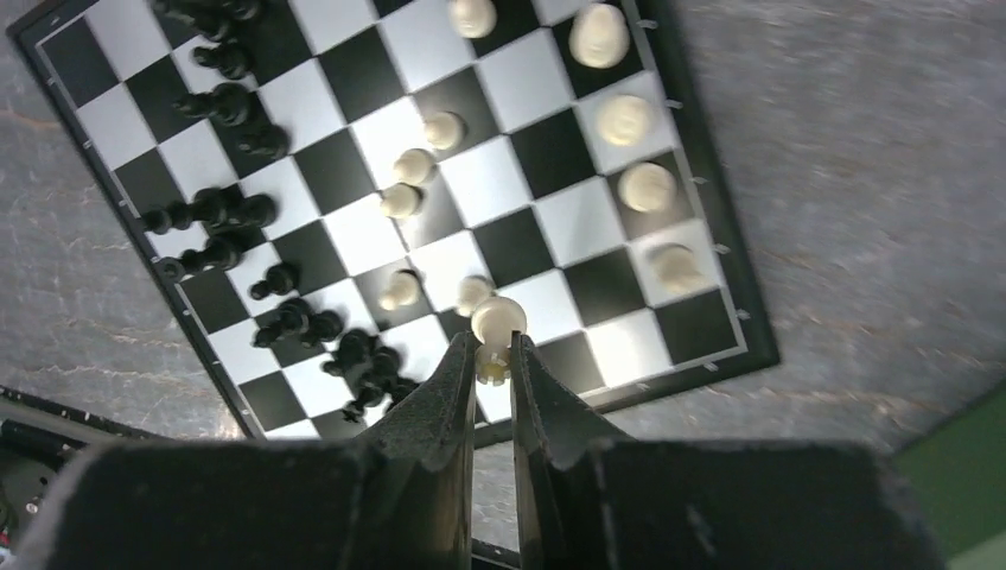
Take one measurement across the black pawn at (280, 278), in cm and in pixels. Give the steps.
Physical size ≈ 2.2 cm
Opposite edges: (253, 285), (298, 275)
Size in the image = √((298 − 253)² + (285 − 275)²) = 46 px
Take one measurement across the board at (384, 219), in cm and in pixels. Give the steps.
Physical size ≈ 30.0 cm
Opposite edges: (120, 219), (734, 219)
Size in the image = 734 − 120 = 614 px
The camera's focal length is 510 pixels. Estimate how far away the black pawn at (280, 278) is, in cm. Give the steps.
Distance from the camera = focal length × physical size / size in the image = 510 × 2.2 / 46 = 24.4 cm
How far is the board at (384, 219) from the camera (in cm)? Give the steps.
Distance from the camera = focal length × physical size / size in the image = 510 × 30.0 / 614 = 24.9 cm
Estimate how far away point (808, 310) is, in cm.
23.5
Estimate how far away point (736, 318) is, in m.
0.23
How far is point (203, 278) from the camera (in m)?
0.26
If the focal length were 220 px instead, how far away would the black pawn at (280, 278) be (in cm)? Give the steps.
Distance from the camera = focal length × physical size / size in the image = 220 × 2.2 / 46 = 10.5 cm
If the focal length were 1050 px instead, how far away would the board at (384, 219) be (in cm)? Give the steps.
Distance from the camera = focal length × physical size / size in the image = 1050 × 30.0 / 614 = 51.3 cm
